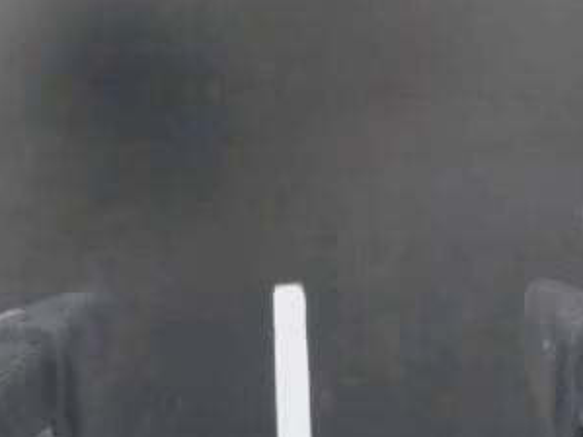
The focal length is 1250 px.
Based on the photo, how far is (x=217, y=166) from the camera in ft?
1.35

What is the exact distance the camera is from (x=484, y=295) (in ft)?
1.25

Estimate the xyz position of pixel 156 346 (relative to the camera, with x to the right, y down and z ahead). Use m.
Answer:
(-0.041, 0.039, 0.382)

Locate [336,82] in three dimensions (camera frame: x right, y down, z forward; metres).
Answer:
(0.015, -0.046, 0.425)

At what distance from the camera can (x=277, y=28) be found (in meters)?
0.44

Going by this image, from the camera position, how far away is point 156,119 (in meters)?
0.42

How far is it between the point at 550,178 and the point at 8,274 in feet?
0.58

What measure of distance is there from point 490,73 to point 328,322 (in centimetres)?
10.7

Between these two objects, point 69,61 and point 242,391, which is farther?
point 69,61

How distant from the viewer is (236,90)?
42.8cm

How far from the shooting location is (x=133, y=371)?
0.38 metres

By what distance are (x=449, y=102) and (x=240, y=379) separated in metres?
0.12

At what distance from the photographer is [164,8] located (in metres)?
0.45

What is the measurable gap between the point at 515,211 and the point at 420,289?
4.1cm

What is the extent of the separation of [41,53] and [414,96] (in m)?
0.13

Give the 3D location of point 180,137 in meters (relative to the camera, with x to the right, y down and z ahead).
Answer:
(-0.037, -0.027, 0.420)

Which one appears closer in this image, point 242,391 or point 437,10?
point 242,391

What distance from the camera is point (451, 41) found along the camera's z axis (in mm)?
429

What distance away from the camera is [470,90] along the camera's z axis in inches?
16.49

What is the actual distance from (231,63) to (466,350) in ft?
0.44
